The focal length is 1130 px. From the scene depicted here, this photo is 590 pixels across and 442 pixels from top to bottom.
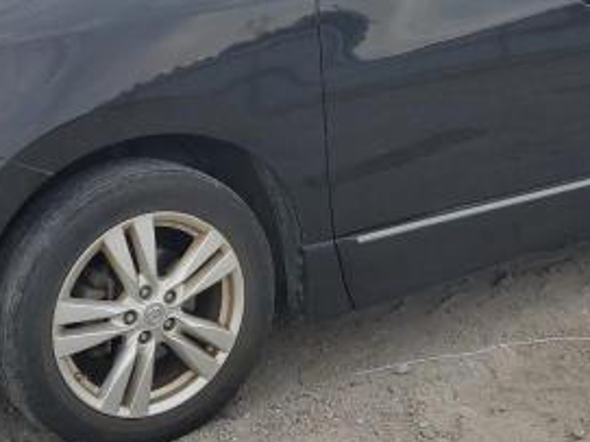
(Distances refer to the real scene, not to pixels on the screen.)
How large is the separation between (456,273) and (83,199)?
124 cm

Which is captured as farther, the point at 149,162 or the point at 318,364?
the point at 318,364

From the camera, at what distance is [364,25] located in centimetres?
317

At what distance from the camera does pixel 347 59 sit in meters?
3.15

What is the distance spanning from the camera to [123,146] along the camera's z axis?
3015 millimetres

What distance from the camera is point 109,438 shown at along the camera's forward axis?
10.0 ft

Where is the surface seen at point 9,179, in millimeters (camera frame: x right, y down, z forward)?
(-693, -103, 2780)

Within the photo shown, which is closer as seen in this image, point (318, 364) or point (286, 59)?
point (286, 59)

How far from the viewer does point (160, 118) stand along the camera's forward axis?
293cm

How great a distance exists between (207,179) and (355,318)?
113cm

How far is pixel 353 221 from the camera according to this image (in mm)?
3283

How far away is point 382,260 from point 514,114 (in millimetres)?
621

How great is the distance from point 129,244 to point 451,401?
3.54 feet

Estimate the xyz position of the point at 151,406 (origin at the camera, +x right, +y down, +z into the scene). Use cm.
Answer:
(-38, 49, 310)

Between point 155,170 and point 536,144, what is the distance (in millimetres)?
1268

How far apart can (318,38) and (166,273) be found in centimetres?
77

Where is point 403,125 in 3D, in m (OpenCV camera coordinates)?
(0.32, -0.28, 3.27)

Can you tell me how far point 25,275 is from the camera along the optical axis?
9.28ft

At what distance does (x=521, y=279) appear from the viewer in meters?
4.22

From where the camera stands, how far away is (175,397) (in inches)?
124

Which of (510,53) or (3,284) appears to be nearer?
(3,284)
